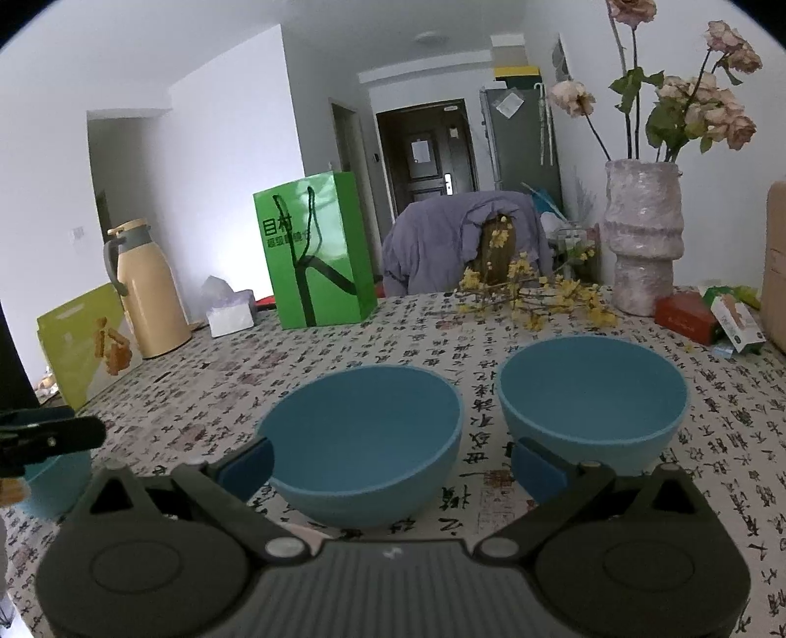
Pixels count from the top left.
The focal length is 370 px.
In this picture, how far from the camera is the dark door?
4421 millimeters
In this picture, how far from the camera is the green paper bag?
629 millimeters
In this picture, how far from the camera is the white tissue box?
742 millimeters
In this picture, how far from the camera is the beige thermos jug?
669 millimeters
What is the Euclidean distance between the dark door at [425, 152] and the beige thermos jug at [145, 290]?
4668 millimeters
